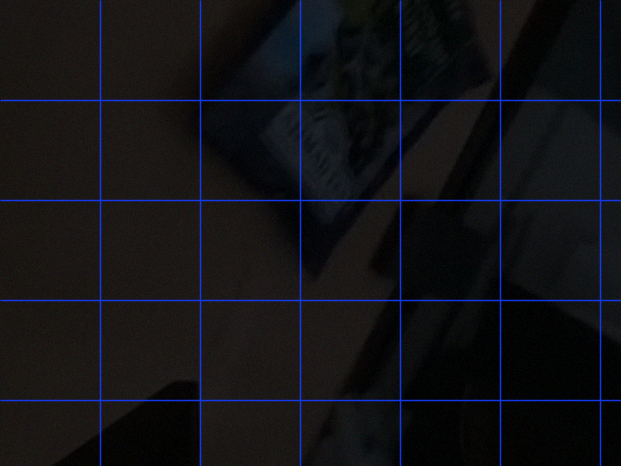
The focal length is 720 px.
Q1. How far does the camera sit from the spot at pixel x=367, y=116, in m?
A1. about 0.174 metres

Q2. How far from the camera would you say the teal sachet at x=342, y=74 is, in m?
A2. about 0.162 metres

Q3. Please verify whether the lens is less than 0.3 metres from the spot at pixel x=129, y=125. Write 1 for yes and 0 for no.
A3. 1

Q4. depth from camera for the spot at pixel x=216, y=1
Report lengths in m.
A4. about 0.137 metres

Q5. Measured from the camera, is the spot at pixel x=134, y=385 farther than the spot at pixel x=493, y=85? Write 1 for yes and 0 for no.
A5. 0

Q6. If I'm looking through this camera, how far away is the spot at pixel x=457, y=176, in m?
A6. about 0.228 metres

